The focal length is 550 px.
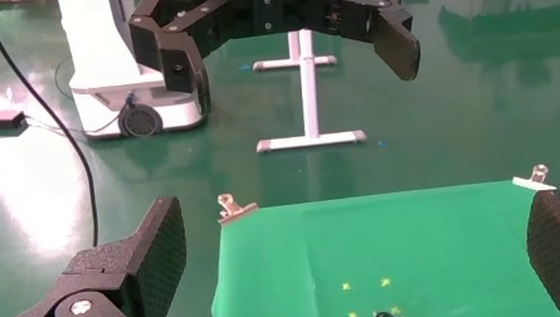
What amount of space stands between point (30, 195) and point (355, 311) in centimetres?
72.5

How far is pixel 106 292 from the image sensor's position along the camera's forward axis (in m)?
0.11

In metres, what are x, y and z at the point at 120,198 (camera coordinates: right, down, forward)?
(-0.311, 0.079, 1.099)

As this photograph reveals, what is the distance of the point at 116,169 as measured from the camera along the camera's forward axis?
1199 mm

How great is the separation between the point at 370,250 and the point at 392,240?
1.77 inches

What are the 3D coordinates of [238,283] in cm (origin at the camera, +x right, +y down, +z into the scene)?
(-6.0, 18.5, 80.8)

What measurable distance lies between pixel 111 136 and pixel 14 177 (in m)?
0.23

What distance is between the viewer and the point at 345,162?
45.40 inches

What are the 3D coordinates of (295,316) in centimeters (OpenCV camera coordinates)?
(2.2, 21.6, 74.2)

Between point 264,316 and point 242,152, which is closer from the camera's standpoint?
point 264,316

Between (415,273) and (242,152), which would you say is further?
(242,152)

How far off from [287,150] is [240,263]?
41.4cm

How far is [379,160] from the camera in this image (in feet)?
3.77

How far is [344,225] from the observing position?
90.6 centimetres

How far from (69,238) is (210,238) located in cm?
25.4

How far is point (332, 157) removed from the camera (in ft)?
3.84

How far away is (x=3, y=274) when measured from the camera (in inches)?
36.41

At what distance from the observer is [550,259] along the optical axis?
0.13 m

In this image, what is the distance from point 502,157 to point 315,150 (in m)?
0.40

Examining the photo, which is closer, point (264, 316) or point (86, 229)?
point (264, 316)

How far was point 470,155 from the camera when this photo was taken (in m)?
1.14
